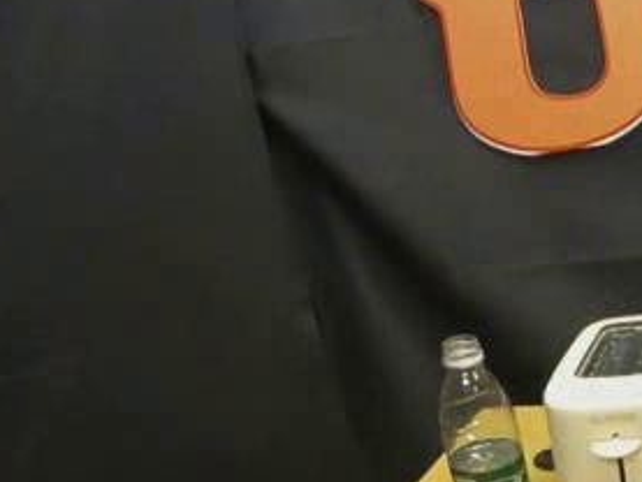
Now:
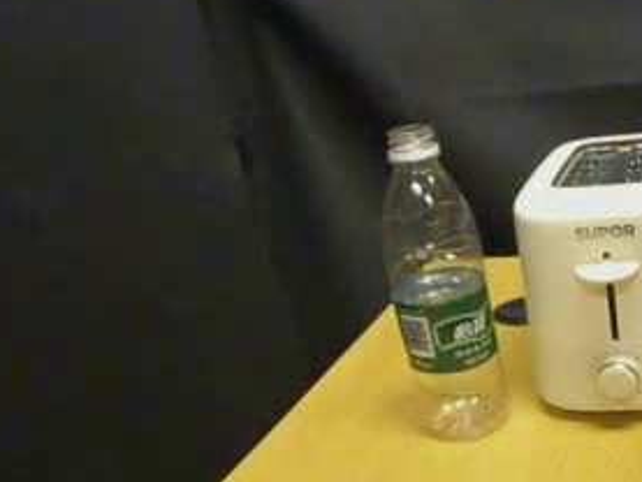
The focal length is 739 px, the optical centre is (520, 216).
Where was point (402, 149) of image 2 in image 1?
[452, 353]
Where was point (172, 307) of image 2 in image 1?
[252, 443]
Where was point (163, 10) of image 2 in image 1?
[237, 183]
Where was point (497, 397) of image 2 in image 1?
out of view
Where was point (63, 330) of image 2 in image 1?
[157, 463]
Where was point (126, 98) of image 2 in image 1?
[208, 264]
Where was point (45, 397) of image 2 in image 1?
out of view
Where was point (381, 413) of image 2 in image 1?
out of view
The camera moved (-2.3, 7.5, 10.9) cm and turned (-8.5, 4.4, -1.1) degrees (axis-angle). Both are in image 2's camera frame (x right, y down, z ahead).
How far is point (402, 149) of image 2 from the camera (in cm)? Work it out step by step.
Same point in image 1: (452, 353)
Lens distortion: too large to triangulate
Depth by eye ≈ 41.2 cm
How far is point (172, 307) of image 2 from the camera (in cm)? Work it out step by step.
Same point in image 1: (252, 443)
Lens distortion: too large to triangulate
Depth by eye ≈ 74.5 cm
